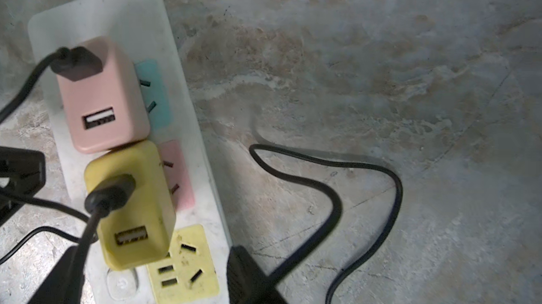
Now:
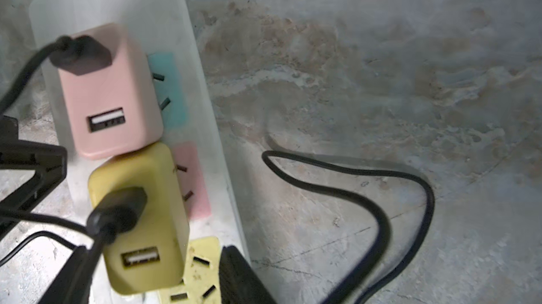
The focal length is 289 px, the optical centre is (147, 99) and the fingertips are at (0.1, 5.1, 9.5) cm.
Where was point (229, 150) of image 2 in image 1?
[211, 148]
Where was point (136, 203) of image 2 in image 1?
[126, 186]
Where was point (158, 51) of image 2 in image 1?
[143, 60]
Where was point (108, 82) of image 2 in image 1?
[100, 86]
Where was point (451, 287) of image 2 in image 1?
[415, 264]
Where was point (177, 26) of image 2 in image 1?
[160, 37]
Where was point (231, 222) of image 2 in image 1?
[214, 211]
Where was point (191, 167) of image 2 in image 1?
[176, 163]
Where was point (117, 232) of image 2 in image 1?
[111, 208]
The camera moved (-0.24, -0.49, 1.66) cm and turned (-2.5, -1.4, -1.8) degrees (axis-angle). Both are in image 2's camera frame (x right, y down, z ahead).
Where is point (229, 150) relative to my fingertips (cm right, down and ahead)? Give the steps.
Match in image 1: (211, 148)
Lens distortion: small
Without the rotation = (211, 148) rotated by (2.5, 1.4, 1.8) degrees = (217, 137)
Parallax in y = 137 - 150 = -13 px
Pixels from centre = 137 - 99 = 38 px
Depth = (focal length * move down - pixels from centre * move ahead) / parallax = (289 * (-0.49) - 38 * 1.66) / (-13) = (-141.61 - 63.08) / (-13) = -204.69 / (-13) = 15.7 cm
Right of the camera ≈ 4.5 cm
Down from the camera ≈ 2.6 cm
Offset = (right, down, depth) - fingertips = (4.5, 2.6, 15.7) - (0.1, 5.1, 9.5) = (4.4, -2.5, 6.2) cm
Is that point where the fingertips would close? no
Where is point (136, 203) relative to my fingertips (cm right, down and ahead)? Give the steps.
Match in image 1: (126, 186)
Lens distortion: small
Without the rotation = (126, 186) rotated by (2.5, 1.4, 1.8) degrees = (131, 172)
Parallax in y = 172 - 203 = -31 px
Pixels from centre = 172 - 99 = 73 px
Depth = (focal length * move down - pixels from centre * move ahead) / parallax = (289 * (-0.49) - 73 * 1.66) / (-31) = (-141.61 - 121.18) / (-31) = -262.79 / (-31) = 8.5 cm
Right of the camera ≈ -0.3 cm
Down from the camera ≈ 2.8 cm
Offset = (right, down, depth) - fingertips = (-0.3, 2.8, 8.5) - (0.1, 5.1, 9.5) = (-0.4, -2.3, -1.0) cm
Is that point where the fingertips would close? no
